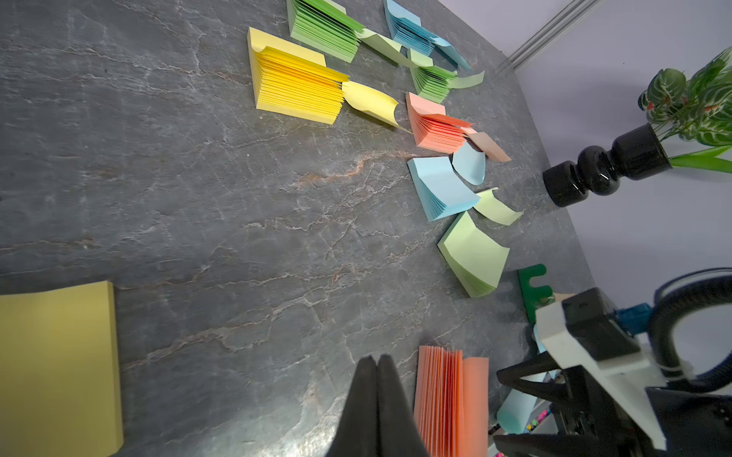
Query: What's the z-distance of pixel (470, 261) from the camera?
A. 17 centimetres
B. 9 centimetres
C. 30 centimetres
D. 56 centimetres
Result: C
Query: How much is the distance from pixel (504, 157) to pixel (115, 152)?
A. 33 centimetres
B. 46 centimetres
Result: B
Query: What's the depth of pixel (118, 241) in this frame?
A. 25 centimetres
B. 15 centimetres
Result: B
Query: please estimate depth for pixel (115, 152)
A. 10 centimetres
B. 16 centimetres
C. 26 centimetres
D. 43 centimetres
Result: B
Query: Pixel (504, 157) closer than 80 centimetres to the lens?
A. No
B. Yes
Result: B
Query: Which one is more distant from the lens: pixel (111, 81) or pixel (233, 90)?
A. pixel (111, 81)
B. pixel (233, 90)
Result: B
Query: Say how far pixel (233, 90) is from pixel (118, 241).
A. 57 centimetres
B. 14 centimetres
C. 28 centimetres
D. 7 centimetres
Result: B
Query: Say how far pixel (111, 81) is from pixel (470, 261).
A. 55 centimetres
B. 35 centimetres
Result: B
